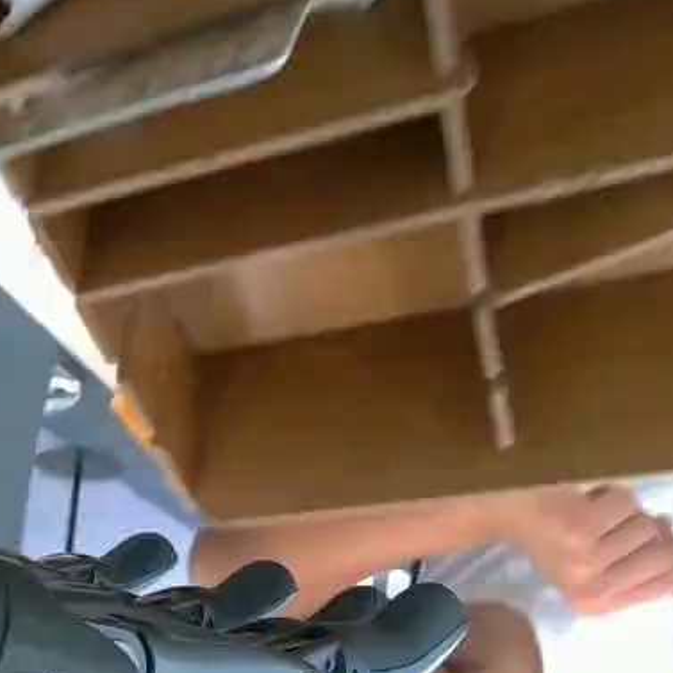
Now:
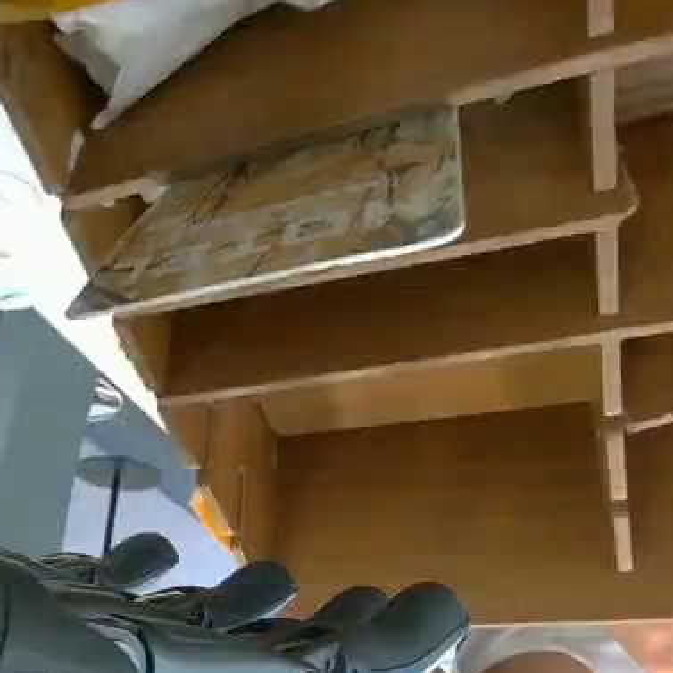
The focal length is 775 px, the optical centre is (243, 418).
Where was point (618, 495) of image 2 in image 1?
[492, 370]
